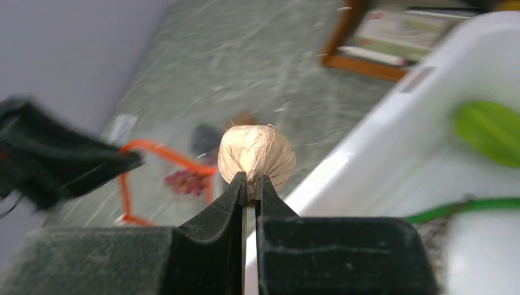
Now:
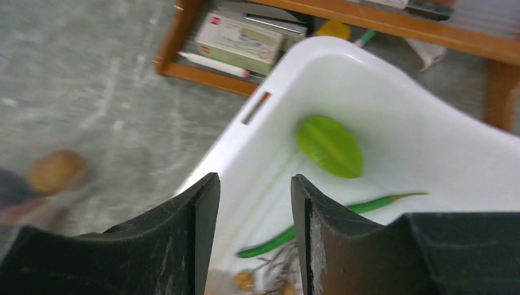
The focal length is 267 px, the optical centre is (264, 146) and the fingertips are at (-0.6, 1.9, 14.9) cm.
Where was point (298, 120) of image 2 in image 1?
[456, 105]
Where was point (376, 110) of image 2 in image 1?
out of view
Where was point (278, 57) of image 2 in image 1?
[437, 42]
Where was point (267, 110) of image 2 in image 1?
[429, 82]
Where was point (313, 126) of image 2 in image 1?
[474, 108]
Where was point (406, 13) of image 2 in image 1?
out of view
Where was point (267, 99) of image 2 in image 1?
[429, 74]
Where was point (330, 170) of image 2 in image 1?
[495, 156]
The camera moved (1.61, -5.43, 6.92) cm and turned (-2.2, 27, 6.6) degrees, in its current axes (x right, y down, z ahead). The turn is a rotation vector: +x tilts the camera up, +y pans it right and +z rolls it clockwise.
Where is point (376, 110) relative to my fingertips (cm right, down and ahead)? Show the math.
Same point in image 1: out of view, so can't triangulate
Depth: about 29.0 cm
Right of the camera = (x - centre x) * depth / focal length = (376 - 264) * 29.0 / 267 = 12.2 cm
Down from the camera = (y - centre y) * depth / focal length = (110 - 146) * 29.0 / 267 = -3.9 cm
From the fingertips = (right, down, depth) - fingertips = (12.2, -3.9, 29.0) - (-0.6, 1.9, 14.9) = (12.8, -5.8, 14.1) cm
Between the fingers? no
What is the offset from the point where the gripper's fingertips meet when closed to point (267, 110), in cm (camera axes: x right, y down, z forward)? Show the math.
Same point in image 1: (429, 82)
Lens distortion: small
Without the rotation = (429, 82) rotated by (2.2, -27, -6.6) degrees = (280, 71)
Parallax in y = 71 - 110 = -39 px
Pixels from centre = 71 - 146 = -75 px
Depth = (focal length * move down - pixels from centre * move ahead) / parallax = (267 * (-5.43) - (-75) * 6.92) / (-39) = (-1449.81 - (-519)) / (-39) = -930.81 / (-39) = 23.9 cm
Right of the camera = (x - centre x) * depth / focal length = (267 - 264) * 23.9 / 267 = 0.3 cm
Down from the camera = (y - centre y) * depth / focal length = (110 - 146) * 23.9 / 267 = -3.2 cm
From the fingertips = (right, down, depth) - fingertips = (0.3, -3.2, 23.9) - (-0.6, 1.9, 14.9) = (0.9, -5.1, 9.0) cm
Between the fingers? no
